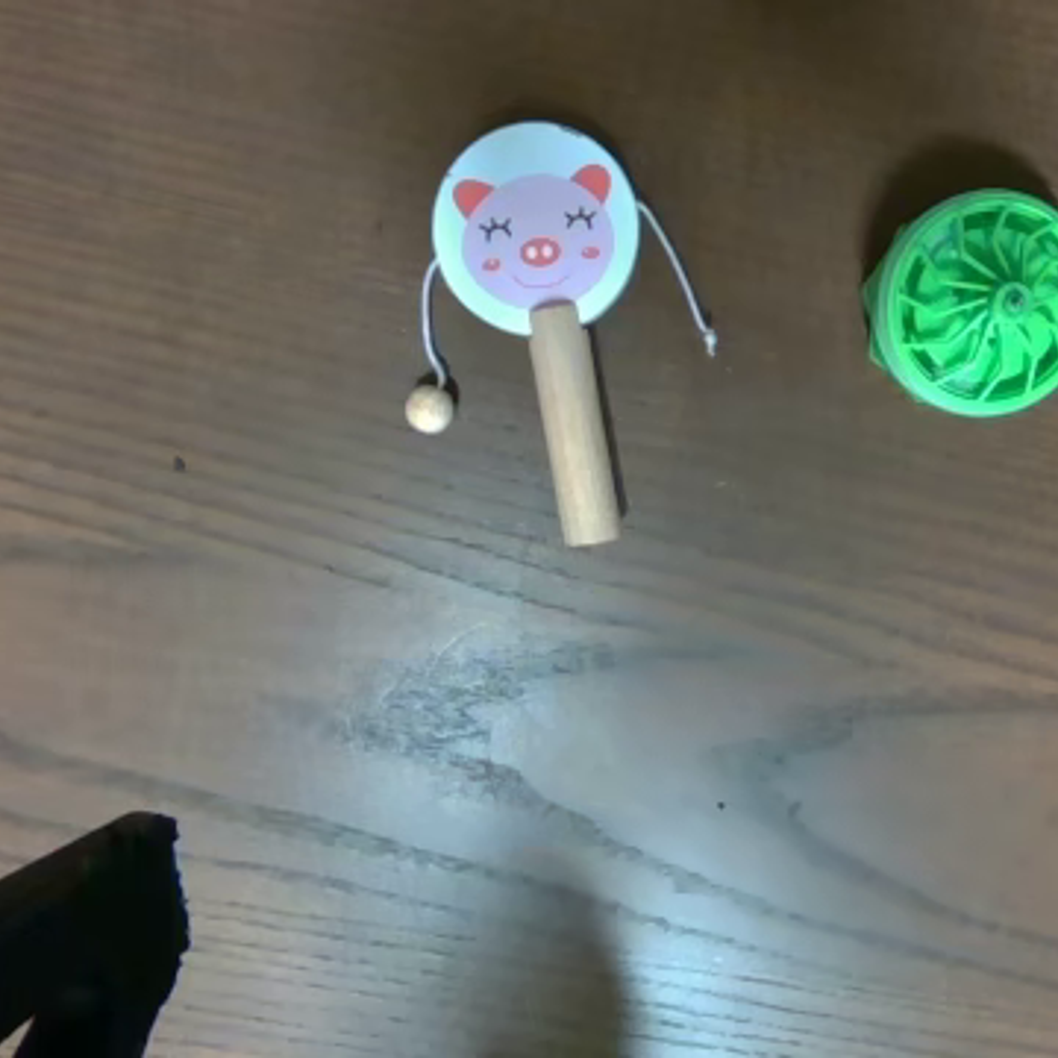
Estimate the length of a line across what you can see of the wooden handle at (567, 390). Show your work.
Actual size ≈ 5.8 cm
Endpoints: (553, 304), (593, 541)
Apparent size = √((593 - 553)² + (541 - 304)²) = 240 px
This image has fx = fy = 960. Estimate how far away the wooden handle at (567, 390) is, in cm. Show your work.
Distance from the camera = focal length · actual size / apparent size = 960 · 5.8 / 240 = 23.2 cm
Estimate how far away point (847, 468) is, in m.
0.252
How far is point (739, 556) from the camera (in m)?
0.256
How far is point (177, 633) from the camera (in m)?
0.256
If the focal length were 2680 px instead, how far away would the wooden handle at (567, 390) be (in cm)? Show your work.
Distance from the camera = focal length · actual size / apparent size = 2680 · 5.8 / 240 = 64.8 cm
